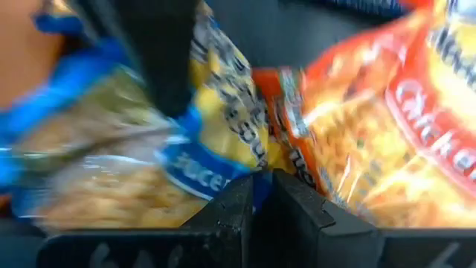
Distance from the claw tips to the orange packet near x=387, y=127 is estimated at 5.5 centimeters.
